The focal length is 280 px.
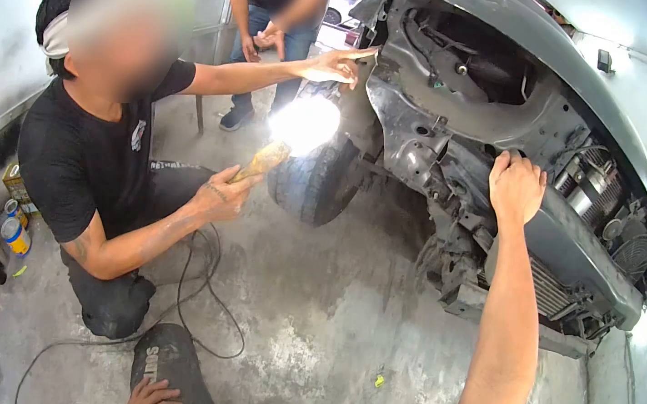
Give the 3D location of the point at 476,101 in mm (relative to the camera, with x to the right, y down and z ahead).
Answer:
(364, -242, 558)

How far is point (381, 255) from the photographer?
1233 mm

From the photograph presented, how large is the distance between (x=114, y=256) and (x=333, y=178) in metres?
0.651

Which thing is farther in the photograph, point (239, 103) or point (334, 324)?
point (239, 103)

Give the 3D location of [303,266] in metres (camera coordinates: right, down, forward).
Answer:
(-0.077, 0.249, 1.056)

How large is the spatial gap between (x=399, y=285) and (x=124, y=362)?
43.38 inches

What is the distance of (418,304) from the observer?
112.0cm

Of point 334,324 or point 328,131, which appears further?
point 334,324

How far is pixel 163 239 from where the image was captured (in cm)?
46.4

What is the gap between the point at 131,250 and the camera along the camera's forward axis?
42.5cm

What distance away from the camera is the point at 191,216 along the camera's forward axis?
1.584 feet

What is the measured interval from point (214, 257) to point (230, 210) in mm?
514

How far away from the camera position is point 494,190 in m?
0.375

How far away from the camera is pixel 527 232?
50.6 centimetres

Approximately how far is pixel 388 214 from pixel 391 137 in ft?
2.872

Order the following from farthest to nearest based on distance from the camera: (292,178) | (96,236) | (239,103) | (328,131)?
(239,103) → (292,178) → (328,131) → (96,236)

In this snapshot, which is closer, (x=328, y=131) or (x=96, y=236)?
(x=96, y=236)

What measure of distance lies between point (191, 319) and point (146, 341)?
0.294 meters

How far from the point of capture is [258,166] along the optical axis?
53.0 centimetres

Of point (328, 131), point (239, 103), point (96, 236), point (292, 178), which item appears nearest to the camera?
point (96, 236)

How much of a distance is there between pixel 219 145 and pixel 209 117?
36.2cm

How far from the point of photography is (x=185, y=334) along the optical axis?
542mm

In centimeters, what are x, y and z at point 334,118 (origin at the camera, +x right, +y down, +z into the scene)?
(3.3, -23.8, 76.5)
